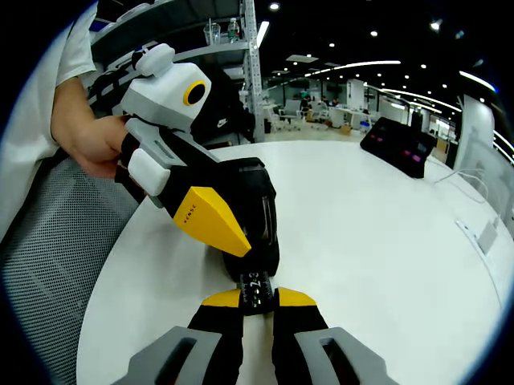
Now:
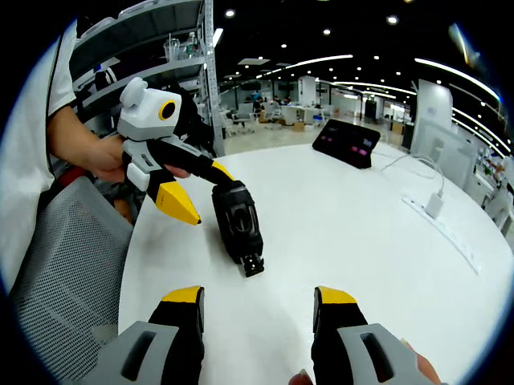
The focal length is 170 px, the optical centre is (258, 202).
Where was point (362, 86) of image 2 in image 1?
[409, 96]
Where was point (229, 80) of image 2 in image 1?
[277, 76]
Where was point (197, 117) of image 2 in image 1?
[238, 103]
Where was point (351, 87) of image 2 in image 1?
[398, 96]
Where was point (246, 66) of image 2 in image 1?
[295, 62]
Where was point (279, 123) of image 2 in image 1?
[326, 125]
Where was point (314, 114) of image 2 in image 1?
[361, 119]
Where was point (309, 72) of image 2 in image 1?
[357, 75]
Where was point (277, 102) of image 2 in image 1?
[325, 102]
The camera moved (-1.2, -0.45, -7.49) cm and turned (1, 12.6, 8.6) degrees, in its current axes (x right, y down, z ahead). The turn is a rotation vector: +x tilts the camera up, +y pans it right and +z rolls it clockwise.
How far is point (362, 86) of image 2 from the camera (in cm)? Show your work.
In image 1: (409, 96)
Lens distortion: too large to triangulate
Estimated depth ≈ 403.0 cm
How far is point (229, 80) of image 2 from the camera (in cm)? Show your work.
In image 1: (277, 76)
Lens distortion: too large to triangulate
Estimated depth ≈ 454.7 cm
